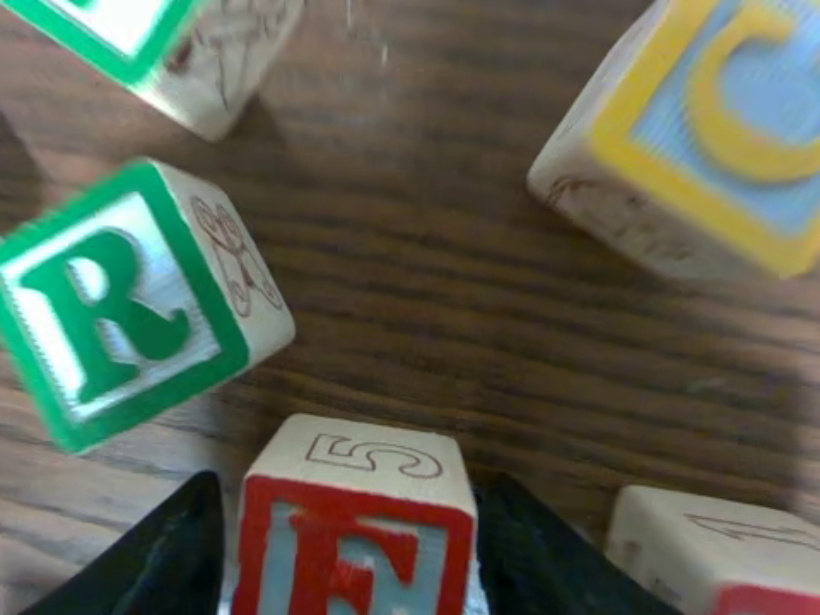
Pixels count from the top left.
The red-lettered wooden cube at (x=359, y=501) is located 29 millimeters from the end effector's fingertips.
